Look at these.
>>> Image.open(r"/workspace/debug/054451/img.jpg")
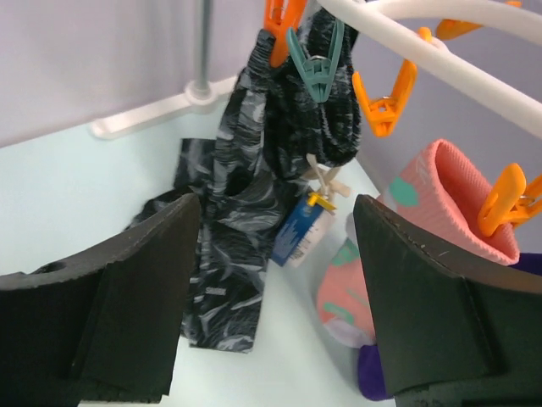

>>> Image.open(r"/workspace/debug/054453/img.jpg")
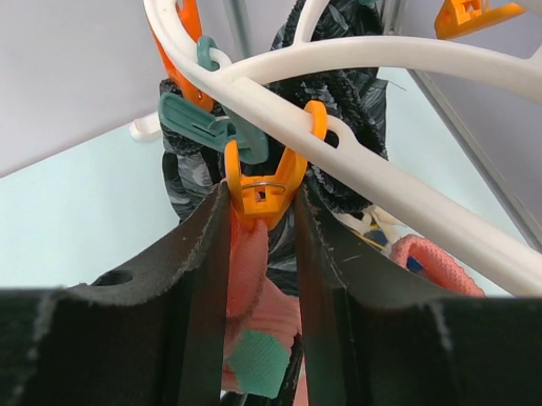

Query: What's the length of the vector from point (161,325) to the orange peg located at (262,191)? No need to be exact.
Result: approx. 0.09 m
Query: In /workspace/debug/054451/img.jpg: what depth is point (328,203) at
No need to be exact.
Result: approx. 0.42 m
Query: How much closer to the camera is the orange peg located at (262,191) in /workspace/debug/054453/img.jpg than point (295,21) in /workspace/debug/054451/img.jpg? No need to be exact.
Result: 0.06 m
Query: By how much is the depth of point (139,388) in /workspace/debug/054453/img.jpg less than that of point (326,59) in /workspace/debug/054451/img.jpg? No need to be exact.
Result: 0.16 m
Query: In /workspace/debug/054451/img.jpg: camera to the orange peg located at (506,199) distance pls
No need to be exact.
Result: approx. 0.17 m
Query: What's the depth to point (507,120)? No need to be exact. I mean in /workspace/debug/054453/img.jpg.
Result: approx. 0.50 m
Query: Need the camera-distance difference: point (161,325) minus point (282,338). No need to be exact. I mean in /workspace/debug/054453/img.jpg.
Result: approx. -0.11 m
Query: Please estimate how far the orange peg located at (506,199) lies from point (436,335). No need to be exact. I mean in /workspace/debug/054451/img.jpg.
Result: approx. 0.12 m
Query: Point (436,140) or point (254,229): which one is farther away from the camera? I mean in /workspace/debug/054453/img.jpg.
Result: point (436,140)
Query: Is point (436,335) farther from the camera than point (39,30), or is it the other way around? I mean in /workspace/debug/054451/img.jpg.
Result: point (39,30)
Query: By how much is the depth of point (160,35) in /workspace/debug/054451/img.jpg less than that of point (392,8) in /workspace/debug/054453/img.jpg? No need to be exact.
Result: 0.09 m
